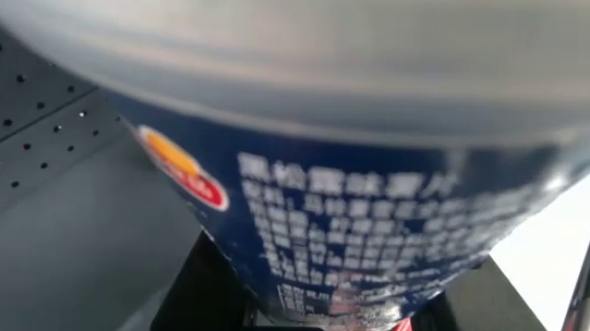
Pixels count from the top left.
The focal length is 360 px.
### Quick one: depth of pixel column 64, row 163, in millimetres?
Depth: 304 millimetres.

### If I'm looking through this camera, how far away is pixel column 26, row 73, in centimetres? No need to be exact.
Looks like 26 centimetres.

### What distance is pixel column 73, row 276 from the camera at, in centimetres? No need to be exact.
It's about 25 centimetres away.

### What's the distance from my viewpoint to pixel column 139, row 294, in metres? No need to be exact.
0.24 metres, roughly.

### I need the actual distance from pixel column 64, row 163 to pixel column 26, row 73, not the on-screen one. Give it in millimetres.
~78 millimetres

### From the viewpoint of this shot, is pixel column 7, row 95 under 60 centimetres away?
Yes.

